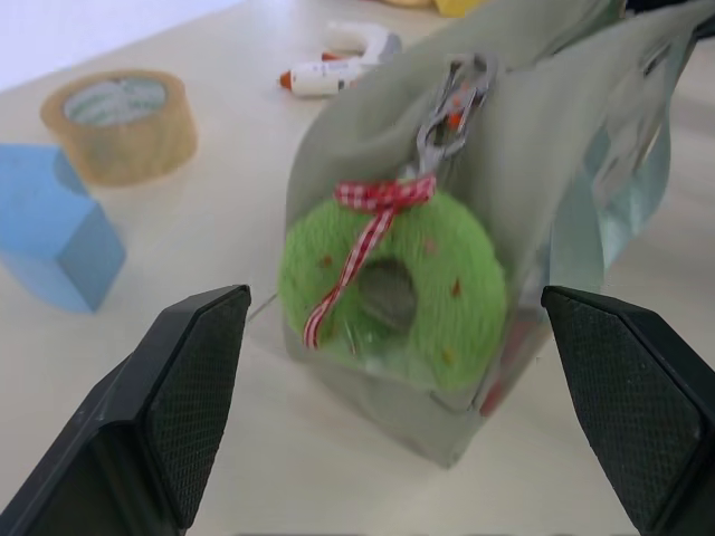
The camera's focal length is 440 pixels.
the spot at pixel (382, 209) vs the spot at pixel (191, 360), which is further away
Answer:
The spot at pixel (382, 209)
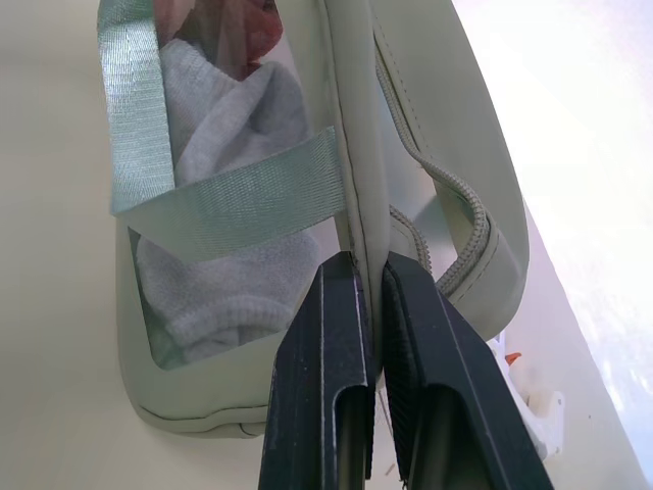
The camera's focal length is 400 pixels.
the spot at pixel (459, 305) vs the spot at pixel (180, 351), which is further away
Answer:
The spot at pixel (180, 351)
